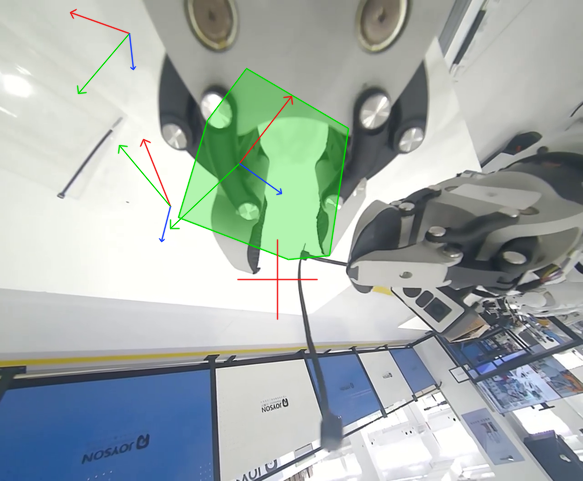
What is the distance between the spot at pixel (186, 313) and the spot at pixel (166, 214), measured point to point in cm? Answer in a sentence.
It's about 154.9 cm.

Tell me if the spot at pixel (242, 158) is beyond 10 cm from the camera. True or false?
false

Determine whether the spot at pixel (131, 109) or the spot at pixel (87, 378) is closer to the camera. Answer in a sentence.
It looks like the spot at pixel (131, 109) is nearer.

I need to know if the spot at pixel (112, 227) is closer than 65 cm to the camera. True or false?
true

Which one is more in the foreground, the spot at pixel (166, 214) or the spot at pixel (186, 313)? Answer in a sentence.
The spot at pixel (166, 214) is in front.

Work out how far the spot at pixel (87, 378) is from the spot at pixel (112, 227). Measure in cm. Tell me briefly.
About 225.4 cm.

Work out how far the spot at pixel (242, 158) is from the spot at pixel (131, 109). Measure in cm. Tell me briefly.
Straight line: 22.0 cm.

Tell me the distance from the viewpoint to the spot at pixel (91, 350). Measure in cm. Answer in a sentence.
The spot at pixel (91, 350) sits about 159.5 cm away.

